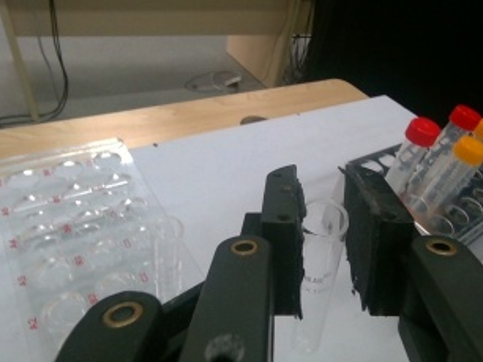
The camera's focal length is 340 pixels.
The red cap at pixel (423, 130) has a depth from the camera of 23 centimeters.
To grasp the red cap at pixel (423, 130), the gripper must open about 2 centimeters.
